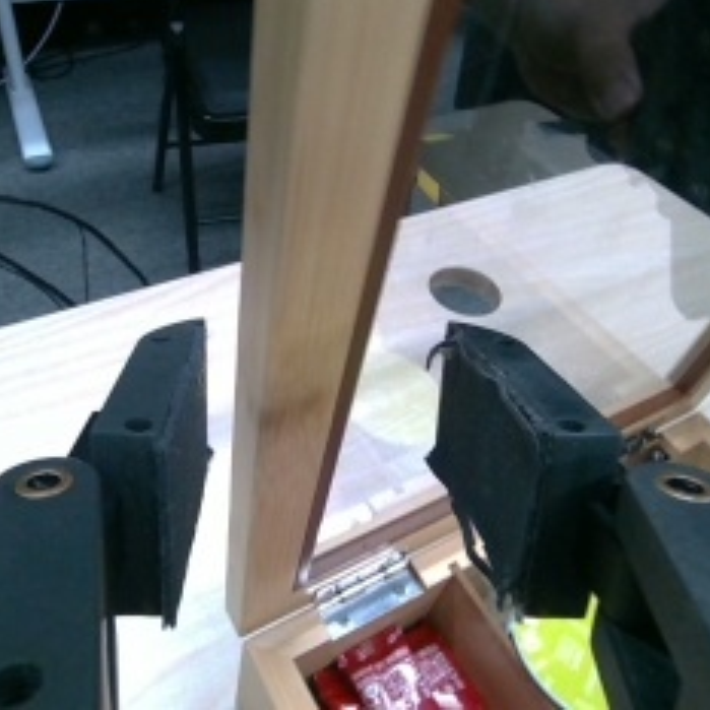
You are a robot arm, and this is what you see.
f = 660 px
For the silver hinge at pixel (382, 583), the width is 0.6 inches.
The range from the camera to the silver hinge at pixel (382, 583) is 9.1 inches.
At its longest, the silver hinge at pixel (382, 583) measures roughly 1.4 inches.
